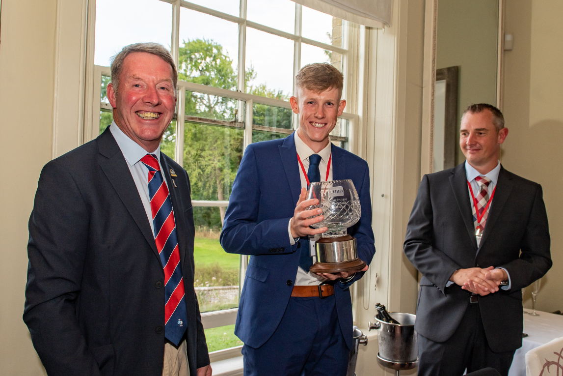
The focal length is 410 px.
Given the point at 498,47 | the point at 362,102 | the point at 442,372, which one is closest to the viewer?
the point at 442,372

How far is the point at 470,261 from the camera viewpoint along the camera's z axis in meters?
2.19

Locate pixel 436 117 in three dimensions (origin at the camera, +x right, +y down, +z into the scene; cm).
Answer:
(119, -54, 314)

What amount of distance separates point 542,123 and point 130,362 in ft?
13.2

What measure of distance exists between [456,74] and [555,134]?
121 centimetres

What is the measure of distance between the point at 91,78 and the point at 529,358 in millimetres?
1961

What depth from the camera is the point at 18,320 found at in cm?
144

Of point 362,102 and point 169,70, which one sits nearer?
point 169,70

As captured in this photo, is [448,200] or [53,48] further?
[448,200]

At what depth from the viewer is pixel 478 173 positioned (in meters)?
2.40

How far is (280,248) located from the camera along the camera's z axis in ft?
4.88

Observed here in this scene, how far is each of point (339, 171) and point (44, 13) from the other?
1.28 meters

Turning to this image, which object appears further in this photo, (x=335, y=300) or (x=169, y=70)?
(x=335, y=300)

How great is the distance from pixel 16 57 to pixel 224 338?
5.34 ft

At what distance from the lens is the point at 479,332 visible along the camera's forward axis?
6.93 ft

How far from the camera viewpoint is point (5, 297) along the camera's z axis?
1.42m

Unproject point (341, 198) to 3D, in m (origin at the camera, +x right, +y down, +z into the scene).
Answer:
(0.20, 0.04, 1.39)

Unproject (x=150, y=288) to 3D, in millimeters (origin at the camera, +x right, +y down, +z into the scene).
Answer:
(-368, 284, 1152)

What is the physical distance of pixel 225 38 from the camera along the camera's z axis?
2.25 m

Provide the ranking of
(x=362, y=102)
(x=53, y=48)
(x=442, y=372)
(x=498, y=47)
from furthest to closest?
(x=498, y=47)
(x=362, y=102)
(x=442, y=372)
(x=53, y=48)

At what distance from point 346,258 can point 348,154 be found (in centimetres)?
59

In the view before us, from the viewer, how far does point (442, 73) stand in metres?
3.18

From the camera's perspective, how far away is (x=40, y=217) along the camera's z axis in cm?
103
